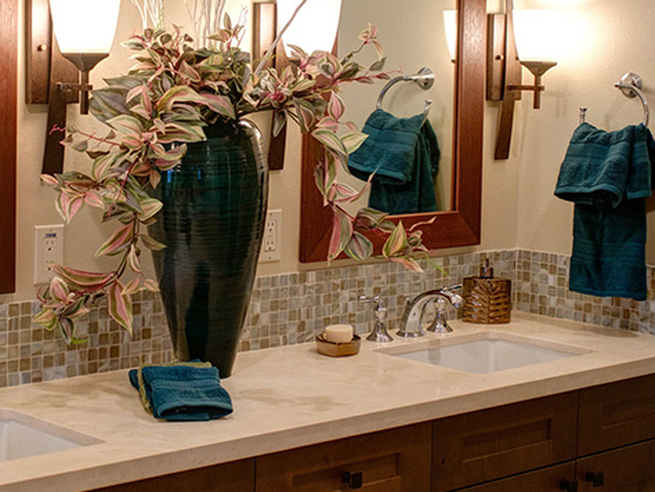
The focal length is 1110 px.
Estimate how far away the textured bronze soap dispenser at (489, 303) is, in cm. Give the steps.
Edges: (462, 296), (511, 296)
Actual size ≈ 13.3 cm
Size in pixels = 511 - 462 = 49 px
Distance from the camera = focal length × actual size / size in pixels = 1110 × 13.3 / 49 = 301.3 cm
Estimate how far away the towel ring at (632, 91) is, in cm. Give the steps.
Edges: (616, 82), (648, 123)
Actual size ≈ 13.8 cm
Size in pixels = √((648 - 616)² + (123 - 82)²) = 52 px
Distance from the camera = focal length × actual size / size in pixels = 1110 × 13.8 / 52 = 294.6 cm
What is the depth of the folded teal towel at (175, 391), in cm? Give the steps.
Edges: (135, 388), (225, 389)
Actual size ≈ 17.0 cm
Size in pixels = √((225 - 135)² + (389 - 388)²) = 90 px
Distance from the camera = focal length × actual size / size in pixels = 1110 × 17.0 / 90 = 209.7 cm
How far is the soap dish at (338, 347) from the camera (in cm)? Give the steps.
Edges: (315, 346), (360, 346)
Actual size ≈ 10.4 cm
Size in pixels = 360 - 315 = 45 px
Distance from the camera = focal length × actual size / size in pixels = 1110 × 10.4 / 45 = 256.5 cm
